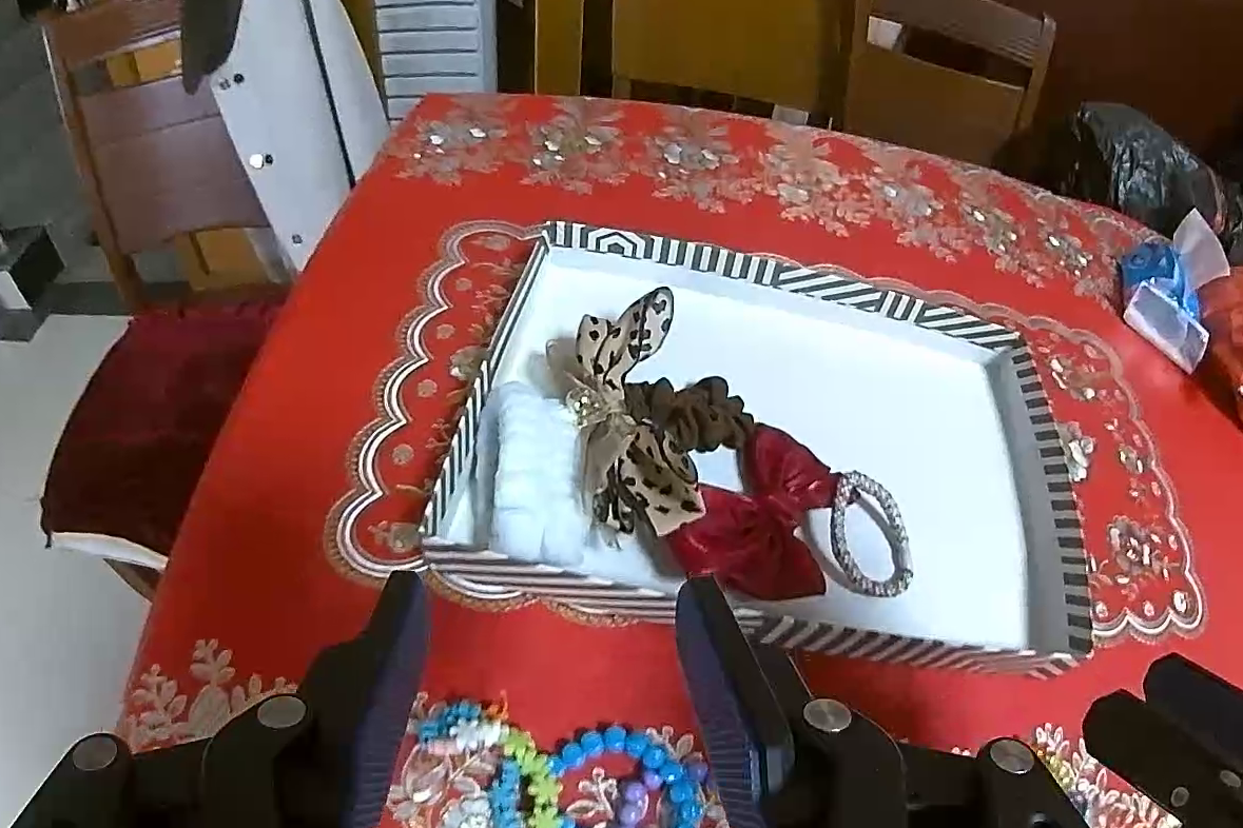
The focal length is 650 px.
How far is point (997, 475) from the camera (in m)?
0.321
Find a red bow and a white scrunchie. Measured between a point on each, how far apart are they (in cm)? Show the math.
Red bow: at (748, 546), depth ≈ 27.3 cm
White scrunchie: at (531, 512), depth ≈ 27.0 cm
Difference in the image plane ≈ 9.6 cm
Depth difference = 27.3 - 27.0 = 0.3 cm
Straight-line distance = √(difference in the image plane² + depth difference²) = √(9.6² + 0.3²) = 9.6 cm
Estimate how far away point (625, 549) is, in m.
0.293
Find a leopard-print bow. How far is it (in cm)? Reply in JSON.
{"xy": [637, 474], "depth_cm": 28.5}
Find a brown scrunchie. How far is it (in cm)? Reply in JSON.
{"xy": [695, 417], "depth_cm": 32.0}
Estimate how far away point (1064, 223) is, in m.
0.523
